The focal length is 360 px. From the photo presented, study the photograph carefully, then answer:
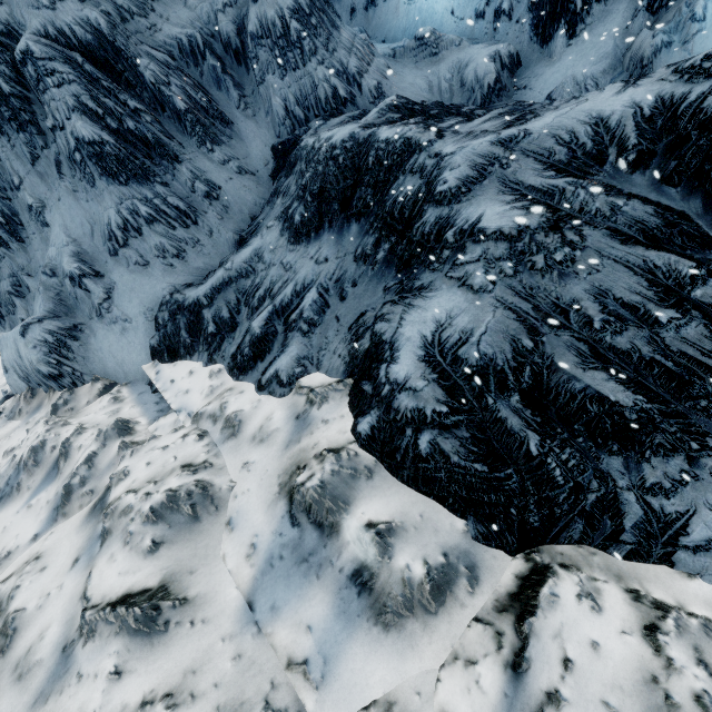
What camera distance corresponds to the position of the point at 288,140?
14383 millimetres

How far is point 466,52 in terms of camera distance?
589 inches

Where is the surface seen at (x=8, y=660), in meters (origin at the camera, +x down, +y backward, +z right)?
(5.10, -5.97, -5.83)

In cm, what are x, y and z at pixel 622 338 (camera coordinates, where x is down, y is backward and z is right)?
(-23, -473, 354)

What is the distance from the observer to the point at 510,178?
21.4ft

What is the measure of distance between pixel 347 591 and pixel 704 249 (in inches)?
273

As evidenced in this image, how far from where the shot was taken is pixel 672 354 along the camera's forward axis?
4469 mm

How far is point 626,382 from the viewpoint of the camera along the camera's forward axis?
4516 mm

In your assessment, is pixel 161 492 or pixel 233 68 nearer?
pixel 161 492

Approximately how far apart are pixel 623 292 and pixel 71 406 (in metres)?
15.0

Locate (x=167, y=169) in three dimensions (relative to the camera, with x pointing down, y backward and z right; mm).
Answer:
(-7054, -13477, -7138)

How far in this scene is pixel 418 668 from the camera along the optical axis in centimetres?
415

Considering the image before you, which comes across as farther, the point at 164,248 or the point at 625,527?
the point at 164,248

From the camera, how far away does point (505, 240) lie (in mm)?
5785

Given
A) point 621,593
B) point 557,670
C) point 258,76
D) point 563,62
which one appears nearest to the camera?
point 557,670

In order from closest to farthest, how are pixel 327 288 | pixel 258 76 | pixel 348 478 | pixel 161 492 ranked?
pixel 348 478 < pixel 161 492 < pixel 327 288 < pixel 258 76

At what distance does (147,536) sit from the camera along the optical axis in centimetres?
641

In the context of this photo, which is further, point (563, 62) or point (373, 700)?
point (563, 62)

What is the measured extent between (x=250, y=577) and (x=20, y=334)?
39.7ft

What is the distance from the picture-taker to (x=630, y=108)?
6180 mm

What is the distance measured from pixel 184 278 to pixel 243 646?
11.6 meters

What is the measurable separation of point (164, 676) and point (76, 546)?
393cm

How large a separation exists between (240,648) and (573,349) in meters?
6.15
